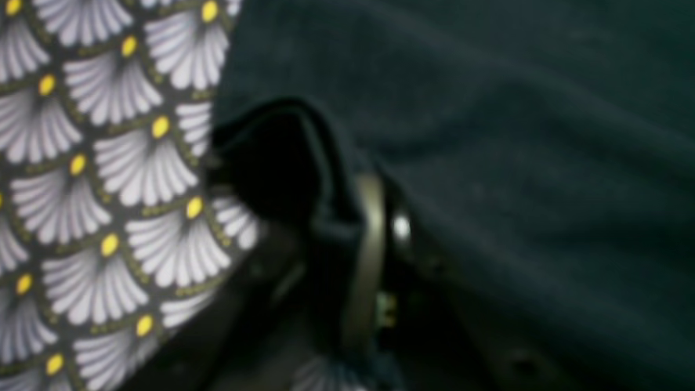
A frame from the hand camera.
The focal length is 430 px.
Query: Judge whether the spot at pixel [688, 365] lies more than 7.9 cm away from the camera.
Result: Yes.
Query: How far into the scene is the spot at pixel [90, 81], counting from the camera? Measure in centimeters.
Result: About 13.9 cm from the camera.
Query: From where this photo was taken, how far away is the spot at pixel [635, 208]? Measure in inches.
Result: I'd estimate 5.1 in.
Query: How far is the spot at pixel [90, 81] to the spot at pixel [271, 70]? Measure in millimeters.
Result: I'd say 58 mm.
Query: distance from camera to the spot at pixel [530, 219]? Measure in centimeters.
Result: Looks like 12.9 cm.
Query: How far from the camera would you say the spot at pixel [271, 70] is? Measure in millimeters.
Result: I'd say 141 mm.
